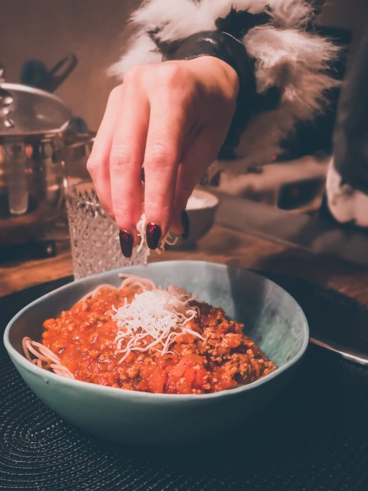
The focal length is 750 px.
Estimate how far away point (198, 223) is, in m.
0.725
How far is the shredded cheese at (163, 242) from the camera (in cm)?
47.4
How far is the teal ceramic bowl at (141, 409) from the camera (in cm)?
41.6
